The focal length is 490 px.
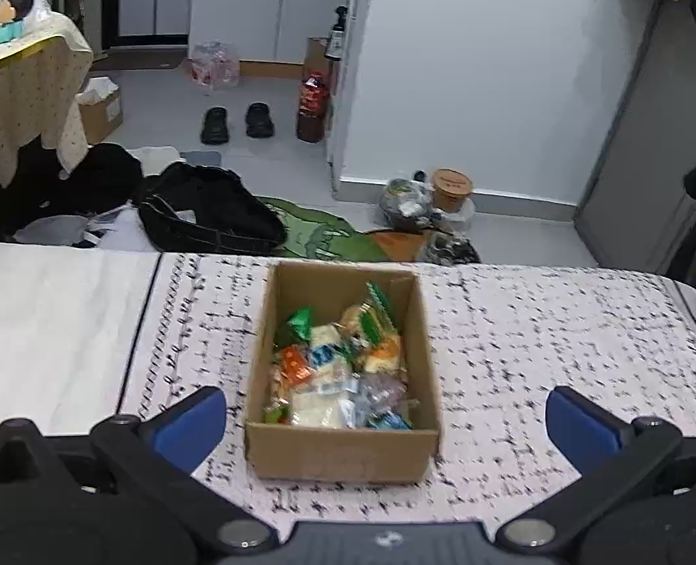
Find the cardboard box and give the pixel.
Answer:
(341, 370)

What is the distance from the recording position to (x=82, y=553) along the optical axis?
0.051m

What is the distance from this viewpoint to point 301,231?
146.1 centimetres

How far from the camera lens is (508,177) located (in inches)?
63.87

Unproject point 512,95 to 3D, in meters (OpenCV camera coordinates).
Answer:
(0.518, -0.600, 1.412)

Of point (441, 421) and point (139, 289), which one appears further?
point (139, 289)

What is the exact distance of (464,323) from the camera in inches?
23.31

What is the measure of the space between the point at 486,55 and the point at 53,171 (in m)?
1.337

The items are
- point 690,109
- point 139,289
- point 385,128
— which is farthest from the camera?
point 385,128

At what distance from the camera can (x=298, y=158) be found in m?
1.790

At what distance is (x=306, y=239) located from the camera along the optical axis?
4.703 feet

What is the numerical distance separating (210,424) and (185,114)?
2152 mm

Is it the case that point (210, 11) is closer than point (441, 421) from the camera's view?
No

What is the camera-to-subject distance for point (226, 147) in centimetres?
180.5

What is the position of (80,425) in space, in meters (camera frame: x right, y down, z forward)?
(-0.267, 0.141, 0.415)

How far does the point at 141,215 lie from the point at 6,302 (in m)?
0.628

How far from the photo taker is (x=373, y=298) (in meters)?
0.505

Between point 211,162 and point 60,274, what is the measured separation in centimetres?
122.2
